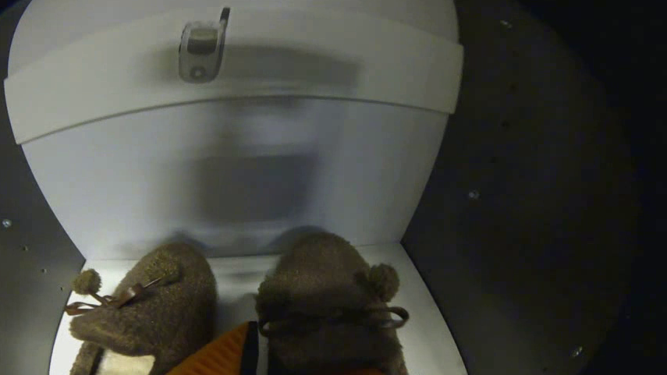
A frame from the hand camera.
Tell me how far into the scene the shoe cabinet at column 239, row 189 sits, measured from the camera. Roughly 6.8 in from the viewpoint.
Tell me how far into the scene point column 76, row 298 sits, measured from the camera. Roughly 4.8 in from the viewpoint.
Tell me how far into the scene point column 104, row 330 sits, measured from the camera. Roughly 2.5 in from the viewpoint.
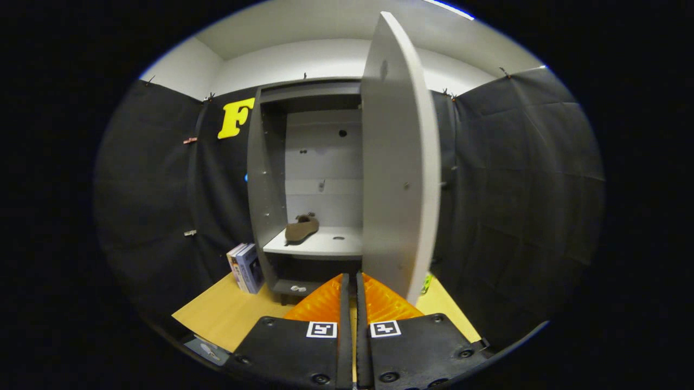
Tell me how far into the scene point column 269, row 153 sits, measured from the camera. Roughly 22.5 in from the viewpoint.
Tell me how far into the scene point column 222, row 211 sits, measured from the camera. Roughly 33.1 in from the viewpoint.
Tell me how far into the scene point column 233, row 197 sits, measured from the camera. Roughly 34.8 in from the viewpoint.
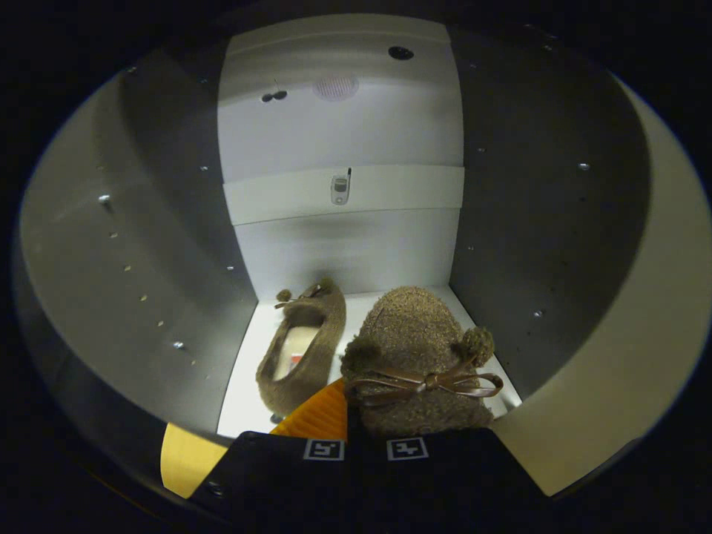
Tell me how far into the scene the open shoe cabinet at column 556, row 223 sits, measured from the camera. Roughly 6.1 in from the viewpoint.
Tell me how far into the scene the cabinet floor at column 240, row 405 sits, measured from the camera. Roughly 8.7 in from the viewpoint.
Tell me how far into the scene point column 339, row 235 sits, measured from the camera. Roughly 13.8 in from the viewpoint.
